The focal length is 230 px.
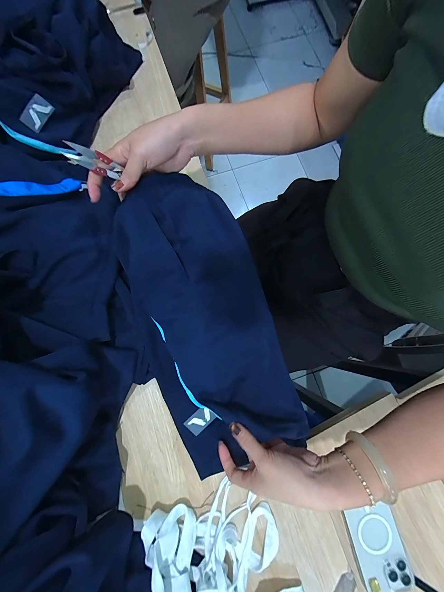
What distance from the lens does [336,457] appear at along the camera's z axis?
10.38 inches

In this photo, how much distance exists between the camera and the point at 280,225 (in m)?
0.408

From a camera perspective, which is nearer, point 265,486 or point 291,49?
point 265,486

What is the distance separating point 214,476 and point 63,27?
2.477ft

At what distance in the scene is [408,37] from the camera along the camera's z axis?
7.21 inches

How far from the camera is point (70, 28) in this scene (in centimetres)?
37.3

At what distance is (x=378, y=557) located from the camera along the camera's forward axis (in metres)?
0.361

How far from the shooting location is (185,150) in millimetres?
303

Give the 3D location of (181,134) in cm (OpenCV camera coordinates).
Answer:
(-5.1, -20.3, 28.6)

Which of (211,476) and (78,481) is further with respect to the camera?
(211,476)

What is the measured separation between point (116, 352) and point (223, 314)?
0.160 meters

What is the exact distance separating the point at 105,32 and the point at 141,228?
42.3cm

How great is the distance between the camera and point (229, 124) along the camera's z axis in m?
0.301

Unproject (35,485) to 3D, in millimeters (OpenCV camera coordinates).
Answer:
(-187, 190, 228)

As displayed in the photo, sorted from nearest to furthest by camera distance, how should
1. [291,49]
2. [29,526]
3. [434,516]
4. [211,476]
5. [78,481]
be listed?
1. [29,526]
2. [78,481]
3. [211,476]
4. [434,516]
5. [291,49]

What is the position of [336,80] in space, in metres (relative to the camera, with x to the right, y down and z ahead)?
(0.138, -0.259, 0.273)

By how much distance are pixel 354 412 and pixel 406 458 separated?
177 mm

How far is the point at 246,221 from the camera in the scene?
499 mm

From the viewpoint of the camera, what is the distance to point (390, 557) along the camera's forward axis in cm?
35.8

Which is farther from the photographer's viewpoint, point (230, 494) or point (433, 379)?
point (433, 379)

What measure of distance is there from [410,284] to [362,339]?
0.197 metres

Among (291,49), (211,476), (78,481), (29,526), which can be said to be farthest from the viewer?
(291,49)

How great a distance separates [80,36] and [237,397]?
653mm
